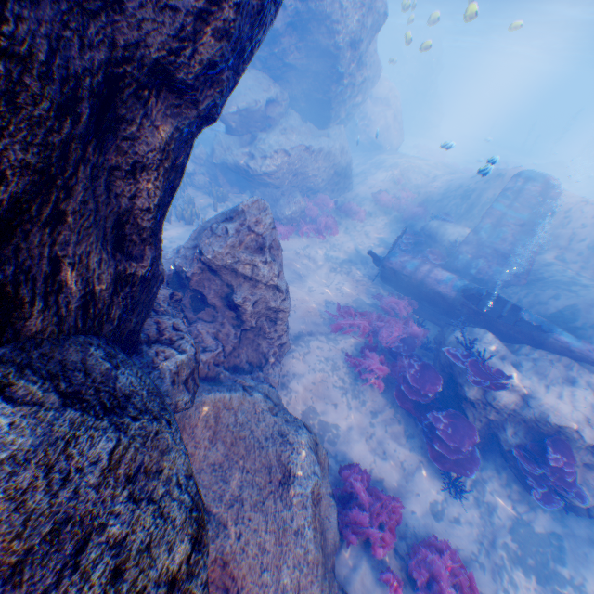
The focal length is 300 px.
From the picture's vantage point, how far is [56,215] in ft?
7.16

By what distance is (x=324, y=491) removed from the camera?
18.0 ft

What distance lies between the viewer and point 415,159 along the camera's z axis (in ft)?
69.2

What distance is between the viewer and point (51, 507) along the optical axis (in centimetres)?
161

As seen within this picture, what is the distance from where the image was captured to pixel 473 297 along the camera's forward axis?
953 centimetres

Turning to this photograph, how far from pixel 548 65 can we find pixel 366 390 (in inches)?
3184

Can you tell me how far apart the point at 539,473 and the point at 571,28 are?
44.1 m

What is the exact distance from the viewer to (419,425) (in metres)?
8.21

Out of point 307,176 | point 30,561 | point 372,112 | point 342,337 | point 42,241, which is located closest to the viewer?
point 30,561

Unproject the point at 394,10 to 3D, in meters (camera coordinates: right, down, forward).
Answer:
(11.47, -33.53, 34.78)

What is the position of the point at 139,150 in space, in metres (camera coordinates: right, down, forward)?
(-1.50, -1.39, 2.82)

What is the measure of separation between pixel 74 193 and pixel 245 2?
2.33 metres

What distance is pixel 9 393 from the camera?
1707 mm

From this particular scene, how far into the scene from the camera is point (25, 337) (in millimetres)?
2002

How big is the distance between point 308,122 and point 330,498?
1620 centimetres

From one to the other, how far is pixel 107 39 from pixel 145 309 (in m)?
2.81

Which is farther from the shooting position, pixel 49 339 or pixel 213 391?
pixel 213 391

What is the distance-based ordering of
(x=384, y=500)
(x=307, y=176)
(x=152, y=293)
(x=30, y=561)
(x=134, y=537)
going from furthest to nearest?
(x=307, y=176), (x=384, y=500), (x=152, y=293), (x=134, y=537), (x=30, y=561)

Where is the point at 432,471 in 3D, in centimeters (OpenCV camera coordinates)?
(343, 444, 754)

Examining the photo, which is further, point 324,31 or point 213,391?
point 324,31

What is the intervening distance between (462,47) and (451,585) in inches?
2915

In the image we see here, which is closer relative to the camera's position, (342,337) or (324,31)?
(342,337)

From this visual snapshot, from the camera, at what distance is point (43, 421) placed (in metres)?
1.75
